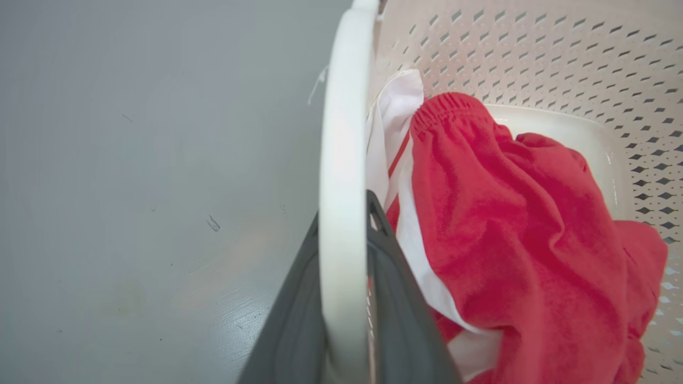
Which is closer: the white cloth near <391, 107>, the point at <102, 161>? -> That's the white cloth near <391, 107>.
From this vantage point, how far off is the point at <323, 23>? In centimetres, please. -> Maybe 23.1 cm.
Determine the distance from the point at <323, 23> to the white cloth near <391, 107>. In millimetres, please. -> About 135 mm.
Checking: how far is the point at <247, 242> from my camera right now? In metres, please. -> Estimated at 0.207 m.
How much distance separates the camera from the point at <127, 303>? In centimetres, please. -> Looks like 19.4 cm.
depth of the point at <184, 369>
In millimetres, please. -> That's 194 mm.
